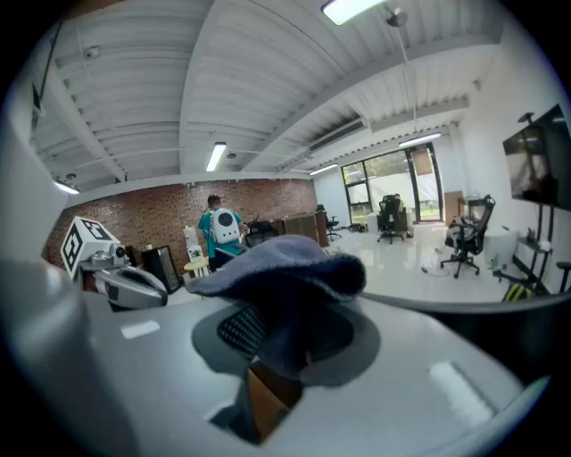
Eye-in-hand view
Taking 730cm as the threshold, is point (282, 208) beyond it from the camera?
no
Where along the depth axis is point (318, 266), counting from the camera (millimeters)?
85mm
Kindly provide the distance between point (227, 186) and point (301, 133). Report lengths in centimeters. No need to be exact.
239cm
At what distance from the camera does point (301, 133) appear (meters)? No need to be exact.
2.67m
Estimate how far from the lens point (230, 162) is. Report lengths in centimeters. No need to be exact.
340cm
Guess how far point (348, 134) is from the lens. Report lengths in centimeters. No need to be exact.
230cm
